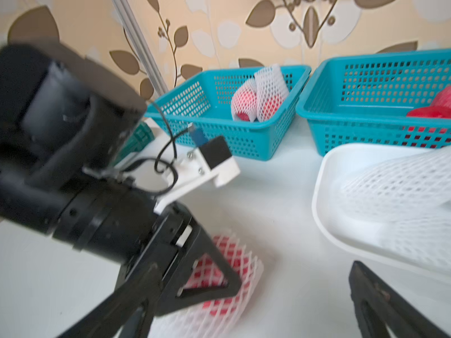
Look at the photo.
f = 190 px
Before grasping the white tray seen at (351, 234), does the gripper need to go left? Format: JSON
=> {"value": false}
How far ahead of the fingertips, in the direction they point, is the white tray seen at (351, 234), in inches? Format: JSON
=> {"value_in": 4.9}
